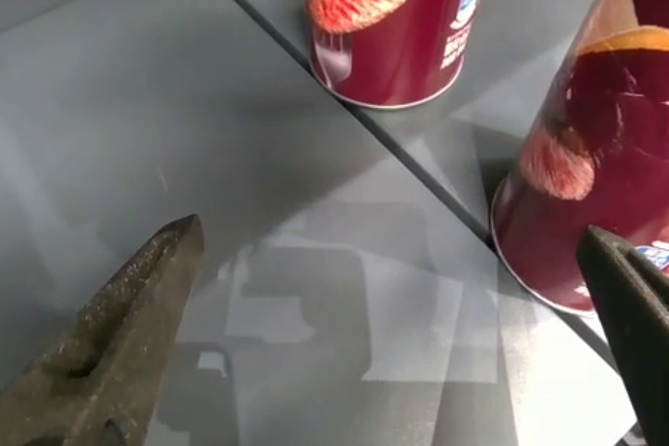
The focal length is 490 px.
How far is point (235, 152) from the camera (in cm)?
19.2
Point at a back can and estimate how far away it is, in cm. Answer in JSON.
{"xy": [387, 46], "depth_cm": 17.4}
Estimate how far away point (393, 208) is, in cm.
18.0
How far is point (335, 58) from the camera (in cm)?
18.6
